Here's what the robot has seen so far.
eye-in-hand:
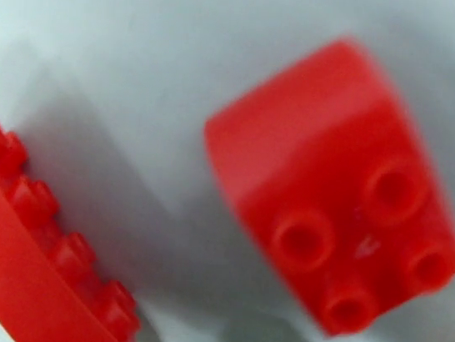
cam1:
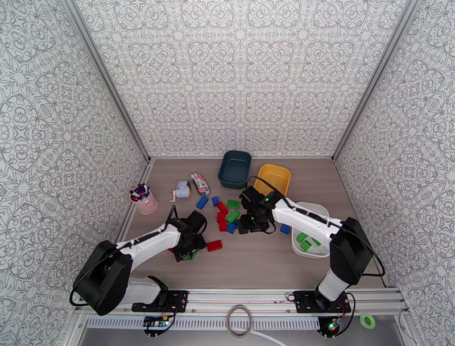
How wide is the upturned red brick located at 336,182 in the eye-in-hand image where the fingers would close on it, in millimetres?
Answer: 31 millimetres
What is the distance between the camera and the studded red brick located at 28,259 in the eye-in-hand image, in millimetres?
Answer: 52 millimetres
